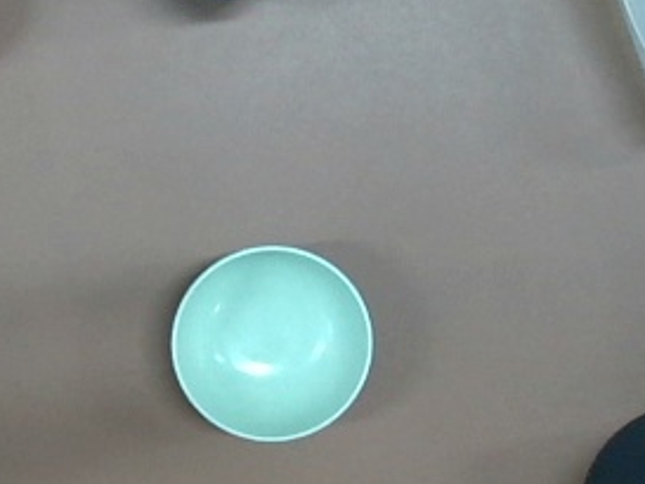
spatial distance the surface at 386,395 to the surface at 154,3: 32.5 centimetres
the surface at 112,213 distance from the surface at 391,341: 22.2 centimetres
camera range to the surface at 391,341: 67.5 centimetres
the surface at 112,213 observed depth: 64.3 centimetres
the surface at 154,3 camera distance: 62.7 centimetres
depth at the surface at 386,395: 68.0 centimetres
